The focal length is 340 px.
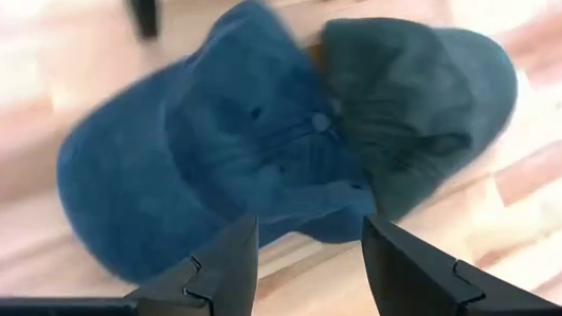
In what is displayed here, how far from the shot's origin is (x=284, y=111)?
11.12 inches

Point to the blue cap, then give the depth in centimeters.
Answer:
(211, 147), 23.1 centimeters

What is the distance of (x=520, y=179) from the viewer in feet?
1.248

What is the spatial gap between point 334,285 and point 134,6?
0.286 m

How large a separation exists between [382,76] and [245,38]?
11.0 centimetres

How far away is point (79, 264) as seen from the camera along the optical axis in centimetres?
24.0

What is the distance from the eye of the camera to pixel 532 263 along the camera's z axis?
14.54 inches

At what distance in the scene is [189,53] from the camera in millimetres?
286

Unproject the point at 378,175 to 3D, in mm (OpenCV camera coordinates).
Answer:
(82, 15, 290)

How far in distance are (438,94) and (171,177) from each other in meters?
0.210

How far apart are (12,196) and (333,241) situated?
243 millimetres

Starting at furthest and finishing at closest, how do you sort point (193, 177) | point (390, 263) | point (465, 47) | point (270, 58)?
point (465, 47), point (270, 58), point (193, 177), point (390, 263)

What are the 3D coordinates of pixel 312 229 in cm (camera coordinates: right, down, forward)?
(2.5, 5.8, 27.2)

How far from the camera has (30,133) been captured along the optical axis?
0.242m

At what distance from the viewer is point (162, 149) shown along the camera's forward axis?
224 millimetres

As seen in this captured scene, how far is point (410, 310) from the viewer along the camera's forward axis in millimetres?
73

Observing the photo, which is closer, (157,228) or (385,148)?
(157,228)

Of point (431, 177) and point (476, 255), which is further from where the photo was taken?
point (476, 255)
